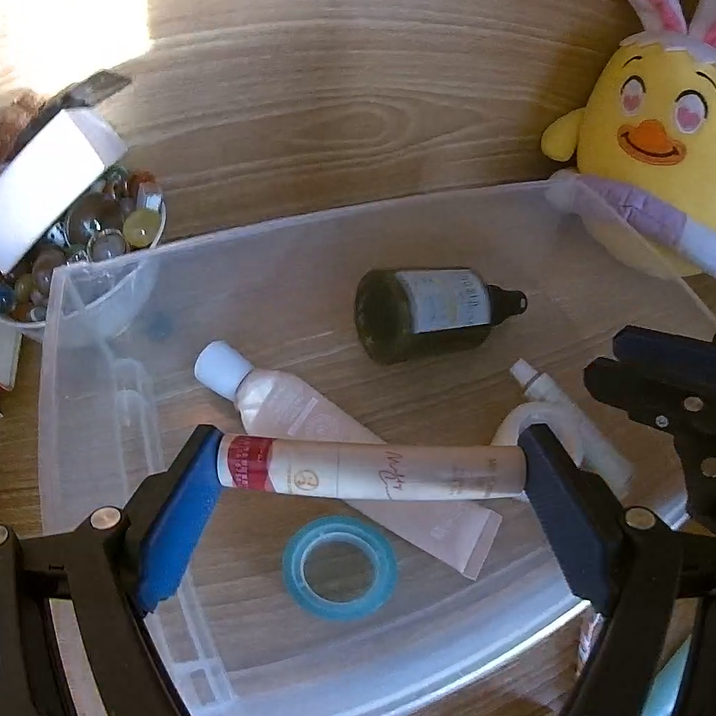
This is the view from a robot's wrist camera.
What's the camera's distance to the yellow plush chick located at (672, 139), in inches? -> around 7.9 in
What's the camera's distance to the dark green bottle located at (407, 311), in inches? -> around 6.8 in
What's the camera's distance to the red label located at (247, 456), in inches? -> around 4.1 in
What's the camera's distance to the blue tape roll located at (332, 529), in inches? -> around 5.4 in
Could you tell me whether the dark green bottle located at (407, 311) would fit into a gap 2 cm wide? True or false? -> false
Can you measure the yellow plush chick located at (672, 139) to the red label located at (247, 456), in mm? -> around 277 mm
